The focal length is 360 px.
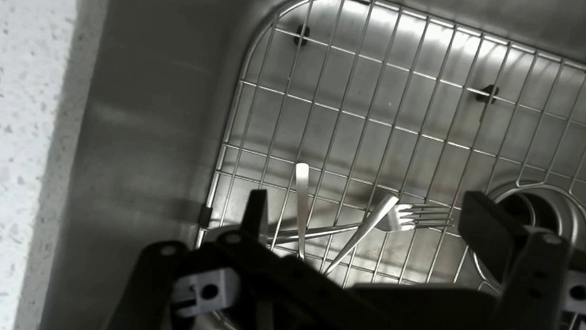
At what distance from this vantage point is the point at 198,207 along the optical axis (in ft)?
1.145

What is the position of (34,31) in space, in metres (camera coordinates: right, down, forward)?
(-0.087, -0.045, 0.121)

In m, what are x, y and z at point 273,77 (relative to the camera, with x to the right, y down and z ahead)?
(-0.019, -0.084, 0.344)

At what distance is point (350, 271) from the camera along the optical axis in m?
0.377

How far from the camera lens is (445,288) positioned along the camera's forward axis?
95 millimetres

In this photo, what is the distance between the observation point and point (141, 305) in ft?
0.282

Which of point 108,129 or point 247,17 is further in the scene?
point 247,17

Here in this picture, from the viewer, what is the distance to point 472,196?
150mm

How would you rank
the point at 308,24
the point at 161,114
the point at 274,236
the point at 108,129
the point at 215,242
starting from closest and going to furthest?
1. the point at 215,242
2. the point at 108,129
3. the point at 161,114
4. the point at 308,24
5. the point at 274,236

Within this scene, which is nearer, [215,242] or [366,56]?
[215,242]

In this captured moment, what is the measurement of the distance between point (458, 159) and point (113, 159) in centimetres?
31.9

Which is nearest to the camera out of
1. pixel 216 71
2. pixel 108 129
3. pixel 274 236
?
pixel 108 129

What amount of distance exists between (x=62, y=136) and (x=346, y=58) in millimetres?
267

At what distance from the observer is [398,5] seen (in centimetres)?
33.2

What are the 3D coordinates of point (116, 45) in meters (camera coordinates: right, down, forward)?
(-0.072, -0.048, 0.146)

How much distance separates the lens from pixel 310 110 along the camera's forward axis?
346 millimetres

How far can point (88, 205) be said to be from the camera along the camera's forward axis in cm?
16.1

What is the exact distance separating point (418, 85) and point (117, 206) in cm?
28.5

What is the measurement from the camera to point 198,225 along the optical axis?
355 mm

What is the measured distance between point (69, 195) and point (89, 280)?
2.44 inches

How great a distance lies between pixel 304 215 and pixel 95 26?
10.51 inches

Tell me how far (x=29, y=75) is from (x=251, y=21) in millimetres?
234

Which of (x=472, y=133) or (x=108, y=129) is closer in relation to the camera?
(x=108, y=129)
